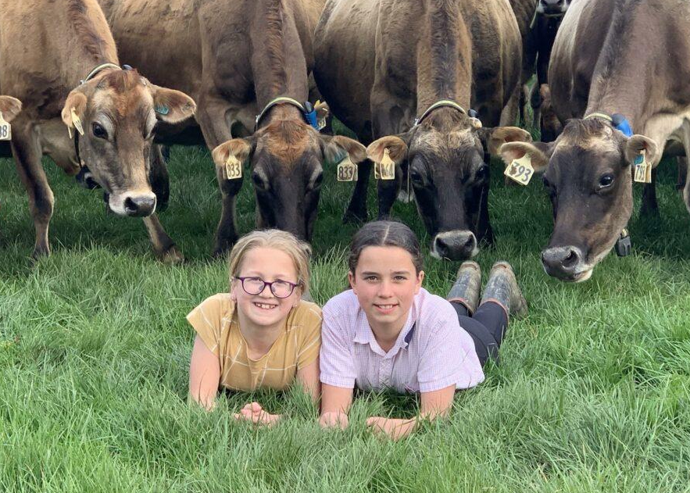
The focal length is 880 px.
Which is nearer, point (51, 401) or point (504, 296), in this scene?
point (51, 401)

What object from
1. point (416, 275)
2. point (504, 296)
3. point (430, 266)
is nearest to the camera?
point (416, 275)

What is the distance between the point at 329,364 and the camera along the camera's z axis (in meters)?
3.98

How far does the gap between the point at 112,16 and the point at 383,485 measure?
726 cm

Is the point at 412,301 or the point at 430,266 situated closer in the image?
the point at 412,301

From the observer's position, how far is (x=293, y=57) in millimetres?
7360

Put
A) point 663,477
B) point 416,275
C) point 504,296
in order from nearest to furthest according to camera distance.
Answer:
point 663,477, point 416,275, point 504,296

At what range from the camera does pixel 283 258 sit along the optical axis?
392cm

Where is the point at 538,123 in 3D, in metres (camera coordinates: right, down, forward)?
(2.65, -1.69, 12.14)

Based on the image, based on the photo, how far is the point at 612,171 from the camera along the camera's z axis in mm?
5686

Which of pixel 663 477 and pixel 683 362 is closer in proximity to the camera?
pixel 663 477

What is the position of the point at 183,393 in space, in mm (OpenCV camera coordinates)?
(-769, 699, 4187)

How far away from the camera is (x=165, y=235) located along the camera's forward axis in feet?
23.3

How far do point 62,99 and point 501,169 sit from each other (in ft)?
15.2

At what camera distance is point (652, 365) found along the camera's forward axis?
432 cm

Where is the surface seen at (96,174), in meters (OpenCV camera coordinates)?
(-1.91, -0.55, 6.79)

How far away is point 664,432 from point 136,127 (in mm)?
4526

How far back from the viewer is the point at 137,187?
6.56m

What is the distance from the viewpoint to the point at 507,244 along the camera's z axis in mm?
6715

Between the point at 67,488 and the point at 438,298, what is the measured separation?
194 centimetres

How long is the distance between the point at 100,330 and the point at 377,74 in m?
3.88

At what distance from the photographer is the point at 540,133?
35.6 ft

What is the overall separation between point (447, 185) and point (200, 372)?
2.94 m
